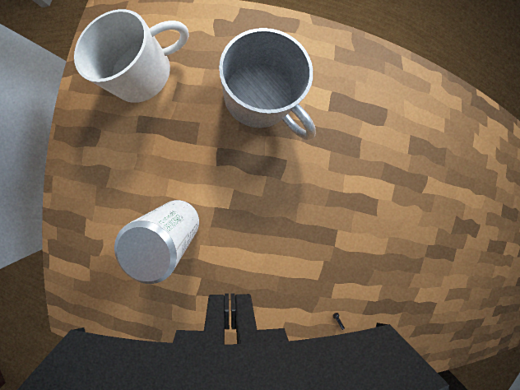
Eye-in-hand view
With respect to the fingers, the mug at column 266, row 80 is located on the right.
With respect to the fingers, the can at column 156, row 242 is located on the left.
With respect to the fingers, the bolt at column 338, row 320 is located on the right.
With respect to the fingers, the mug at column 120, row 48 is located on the left.
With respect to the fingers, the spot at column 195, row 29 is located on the left.
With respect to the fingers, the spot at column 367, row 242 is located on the right.
